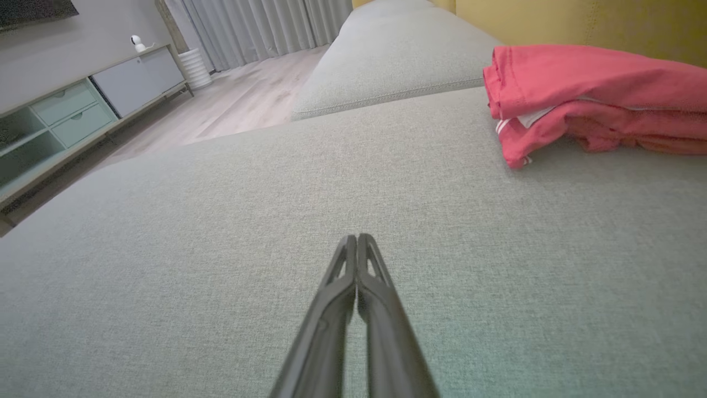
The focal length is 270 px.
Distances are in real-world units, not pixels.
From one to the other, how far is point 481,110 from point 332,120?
20.2 centimetres

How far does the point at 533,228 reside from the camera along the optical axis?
188mm

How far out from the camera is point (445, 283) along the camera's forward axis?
17.5 cm

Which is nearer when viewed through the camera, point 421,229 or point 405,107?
point 421,229

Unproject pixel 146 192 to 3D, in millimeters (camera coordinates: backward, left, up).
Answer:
(-356, 275, 38)

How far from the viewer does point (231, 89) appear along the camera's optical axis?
257.3cm

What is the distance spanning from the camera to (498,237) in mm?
188

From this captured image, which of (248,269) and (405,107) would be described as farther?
(405,107)

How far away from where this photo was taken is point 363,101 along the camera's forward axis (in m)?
0.579

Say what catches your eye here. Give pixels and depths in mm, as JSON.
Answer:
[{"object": "garment", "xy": [585, 99], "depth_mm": 197}, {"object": "low cabinet", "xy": [72, 111], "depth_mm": 1671}]

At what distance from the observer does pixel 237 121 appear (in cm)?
179.2

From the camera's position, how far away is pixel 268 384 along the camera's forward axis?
156 mm

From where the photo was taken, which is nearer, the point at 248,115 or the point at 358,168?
the point at 358,168

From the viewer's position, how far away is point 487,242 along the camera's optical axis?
0.187 m

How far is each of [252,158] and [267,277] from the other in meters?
0.203

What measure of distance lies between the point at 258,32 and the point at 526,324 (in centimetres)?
412.7

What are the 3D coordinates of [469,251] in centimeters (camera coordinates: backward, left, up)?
(-18.6, -7.9, -2.1)

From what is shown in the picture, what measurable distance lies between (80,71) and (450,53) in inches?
111.06
